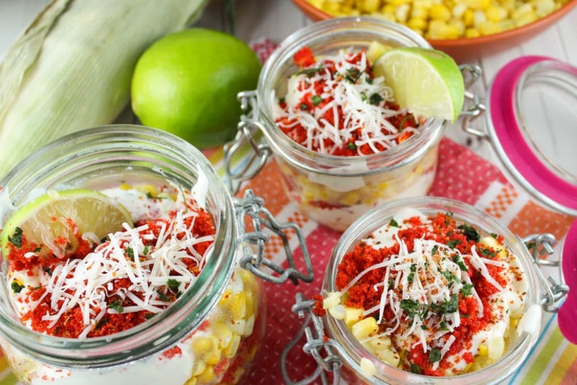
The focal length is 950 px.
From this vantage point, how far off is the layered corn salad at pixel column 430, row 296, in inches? about 13.6 inches
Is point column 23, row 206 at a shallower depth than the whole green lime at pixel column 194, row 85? yes
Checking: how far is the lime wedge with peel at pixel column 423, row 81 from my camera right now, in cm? about 39.5 centimetres
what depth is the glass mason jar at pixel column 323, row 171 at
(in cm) about 40.0 centimetres
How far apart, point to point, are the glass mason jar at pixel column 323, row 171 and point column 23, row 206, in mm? about 123 millimetres
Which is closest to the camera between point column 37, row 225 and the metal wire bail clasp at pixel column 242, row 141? point column 37, row 225
